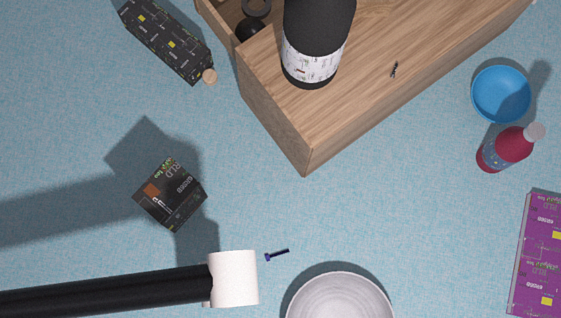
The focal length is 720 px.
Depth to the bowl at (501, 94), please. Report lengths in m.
1.38
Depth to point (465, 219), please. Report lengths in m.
1.34
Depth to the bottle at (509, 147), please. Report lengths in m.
1.20
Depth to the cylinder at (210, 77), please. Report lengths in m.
1.35
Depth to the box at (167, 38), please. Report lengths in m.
1.30
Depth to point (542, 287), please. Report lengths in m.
1.29
